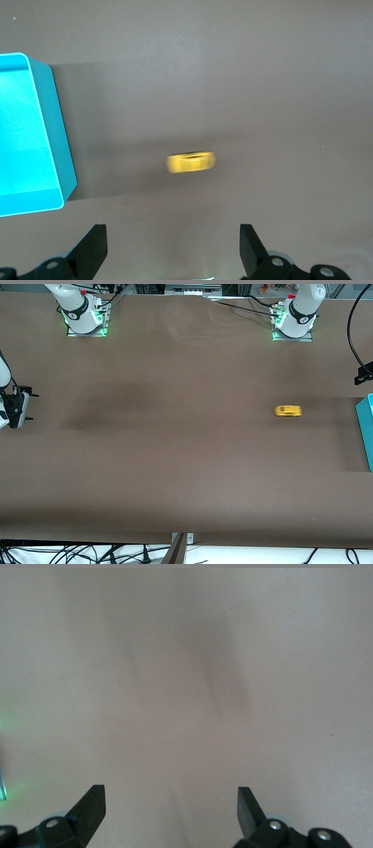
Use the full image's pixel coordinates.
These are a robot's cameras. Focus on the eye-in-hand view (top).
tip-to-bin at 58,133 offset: left: 27 centimeters / up: 5 centimeters / forward: 33 centimeters
